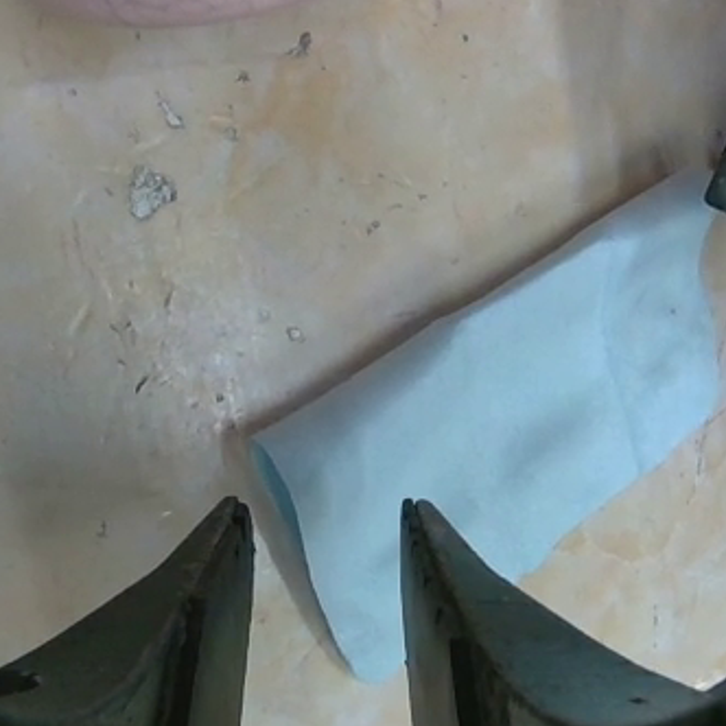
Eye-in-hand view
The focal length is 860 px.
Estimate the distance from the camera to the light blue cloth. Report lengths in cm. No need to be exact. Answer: 20
